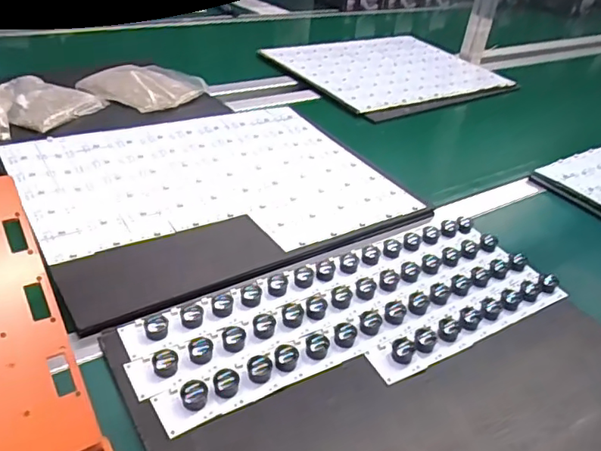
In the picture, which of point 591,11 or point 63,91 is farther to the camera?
point 591,11

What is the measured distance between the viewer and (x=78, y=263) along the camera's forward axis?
22.86 inches

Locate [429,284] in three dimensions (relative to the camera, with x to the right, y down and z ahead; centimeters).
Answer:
(14.6, 6.7, 62.6)

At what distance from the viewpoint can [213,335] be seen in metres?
0.53

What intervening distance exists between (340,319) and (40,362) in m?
0.28

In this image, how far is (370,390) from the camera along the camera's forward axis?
1.644 feet

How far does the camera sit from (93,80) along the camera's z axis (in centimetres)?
93.7

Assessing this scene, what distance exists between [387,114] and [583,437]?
2.219 ft

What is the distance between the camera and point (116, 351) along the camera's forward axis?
504mm

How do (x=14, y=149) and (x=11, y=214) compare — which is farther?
(x=14, y=149)

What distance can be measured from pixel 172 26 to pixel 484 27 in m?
0.77

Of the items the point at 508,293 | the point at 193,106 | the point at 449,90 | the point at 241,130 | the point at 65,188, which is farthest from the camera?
the point at 449,90

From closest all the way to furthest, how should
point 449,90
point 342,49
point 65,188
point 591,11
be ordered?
point 65,188 → point 449,90 → point 342,49 → point 591,11

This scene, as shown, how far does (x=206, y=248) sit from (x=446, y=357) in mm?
287

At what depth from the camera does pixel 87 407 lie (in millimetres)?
396

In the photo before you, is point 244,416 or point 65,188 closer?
point 244,416

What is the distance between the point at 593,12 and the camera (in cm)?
192.7

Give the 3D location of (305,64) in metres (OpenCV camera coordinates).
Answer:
(0.011, -0.343, 1.178)

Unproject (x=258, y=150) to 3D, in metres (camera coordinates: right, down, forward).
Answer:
(-0.063, -0.113, 0.829)

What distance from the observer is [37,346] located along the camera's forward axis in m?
0.40

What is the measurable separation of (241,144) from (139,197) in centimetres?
20.5

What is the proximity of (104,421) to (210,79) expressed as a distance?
1.26 metres

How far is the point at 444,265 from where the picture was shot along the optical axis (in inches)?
25.65
